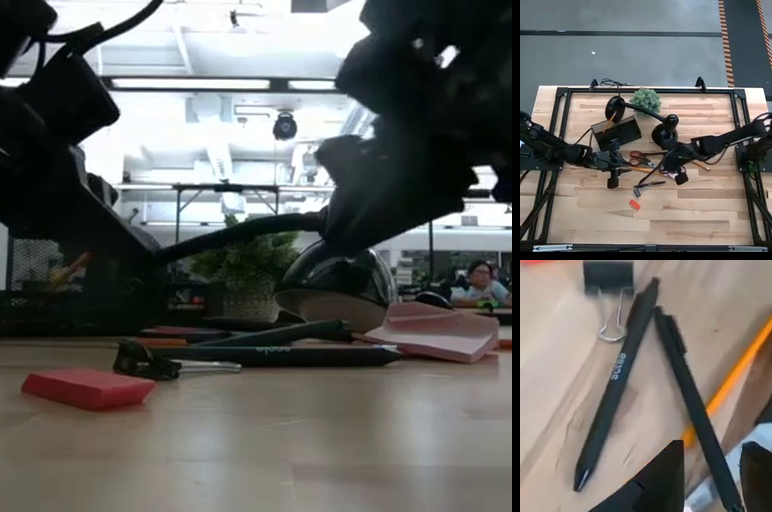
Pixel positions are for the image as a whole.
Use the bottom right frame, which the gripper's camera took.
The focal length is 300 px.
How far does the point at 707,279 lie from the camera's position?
8.72 inches

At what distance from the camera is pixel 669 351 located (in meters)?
0.186

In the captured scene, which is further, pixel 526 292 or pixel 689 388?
pixel 526 292

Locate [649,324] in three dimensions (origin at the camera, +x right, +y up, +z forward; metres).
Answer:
(0.003, 0.041, 0.202)

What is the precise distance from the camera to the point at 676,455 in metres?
0.090

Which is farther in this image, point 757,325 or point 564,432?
point 757,325

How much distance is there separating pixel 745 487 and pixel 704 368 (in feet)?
0.363

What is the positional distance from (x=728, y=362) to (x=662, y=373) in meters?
0.045

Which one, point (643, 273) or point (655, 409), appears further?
point (643, 273)

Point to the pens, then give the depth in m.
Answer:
(695,417), 0.165 m

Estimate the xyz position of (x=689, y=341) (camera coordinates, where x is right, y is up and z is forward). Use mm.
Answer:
(30, 30, 200)

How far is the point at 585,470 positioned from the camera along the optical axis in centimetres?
15.8

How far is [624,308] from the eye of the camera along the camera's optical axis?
0.206 metres

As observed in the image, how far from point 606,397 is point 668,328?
58 mm

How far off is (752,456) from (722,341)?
128 millimetres

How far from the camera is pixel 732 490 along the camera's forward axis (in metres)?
0.145

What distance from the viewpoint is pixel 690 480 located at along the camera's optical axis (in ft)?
0.537

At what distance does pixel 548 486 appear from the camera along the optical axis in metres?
0.160
